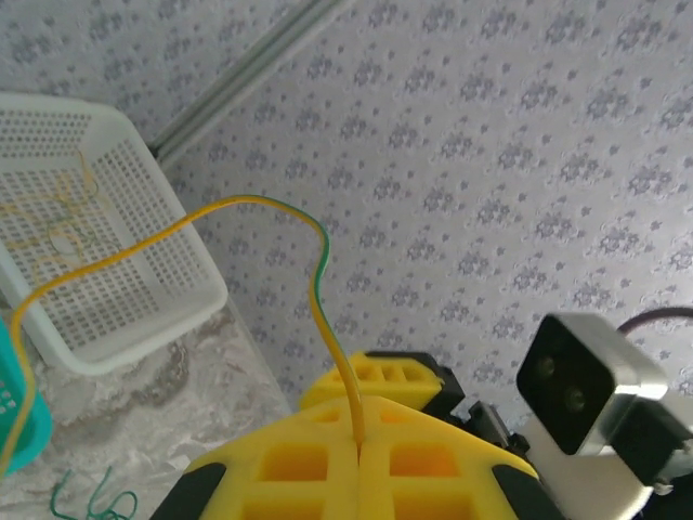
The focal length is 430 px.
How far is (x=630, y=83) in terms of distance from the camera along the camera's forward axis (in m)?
0.55

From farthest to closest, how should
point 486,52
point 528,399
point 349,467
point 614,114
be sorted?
point 486,52, point 614,114, point 528,399, point 349,467

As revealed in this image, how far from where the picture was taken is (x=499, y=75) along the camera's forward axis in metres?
0.61

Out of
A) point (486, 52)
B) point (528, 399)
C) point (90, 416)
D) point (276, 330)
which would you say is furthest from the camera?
point (276, 330)

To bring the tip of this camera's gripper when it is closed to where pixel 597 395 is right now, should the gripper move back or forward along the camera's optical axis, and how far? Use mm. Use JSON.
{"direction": "forward", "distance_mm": 49}

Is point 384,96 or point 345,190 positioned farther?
point 345,190

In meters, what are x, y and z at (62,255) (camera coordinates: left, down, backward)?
(0.397, -0.008, -0.576)

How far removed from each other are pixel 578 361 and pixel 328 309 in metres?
0.66

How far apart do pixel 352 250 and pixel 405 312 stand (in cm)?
14.2

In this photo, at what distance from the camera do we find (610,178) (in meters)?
0.58

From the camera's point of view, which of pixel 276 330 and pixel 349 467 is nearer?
pixel 349 467

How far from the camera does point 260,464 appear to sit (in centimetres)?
6.6

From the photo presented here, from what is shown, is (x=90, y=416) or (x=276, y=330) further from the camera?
(x=276, y=330)

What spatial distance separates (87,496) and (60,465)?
1.90 inches

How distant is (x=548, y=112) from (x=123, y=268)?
0.67 meters

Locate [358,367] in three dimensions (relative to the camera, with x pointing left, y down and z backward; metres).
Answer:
(-0.003, 0.049, -0.195)

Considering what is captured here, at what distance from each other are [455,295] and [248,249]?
408 mm

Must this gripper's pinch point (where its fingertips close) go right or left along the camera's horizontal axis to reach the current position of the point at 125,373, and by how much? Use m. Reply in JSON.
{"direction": "left", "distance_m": 0.314}

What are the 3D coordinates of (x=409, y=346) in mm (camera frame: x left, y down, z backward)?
(-102, 151, -751)

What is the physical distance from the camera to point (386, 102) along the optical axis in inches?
26.68

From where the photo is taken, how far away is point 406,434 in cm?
7.3

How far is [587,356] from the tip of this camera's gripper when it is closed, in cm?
9.8

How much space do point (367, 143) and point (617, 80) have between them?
0.36 meters

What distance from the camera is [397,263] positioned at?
0.73 m

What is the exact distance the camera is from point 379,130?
2.267 feet

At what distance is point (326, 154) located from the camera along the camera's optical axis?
73.5 cm

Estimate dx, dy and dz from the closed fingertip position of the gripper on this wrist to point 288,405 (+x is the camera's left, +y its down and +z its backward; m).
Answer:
(0.127, 0.253, -0.751)
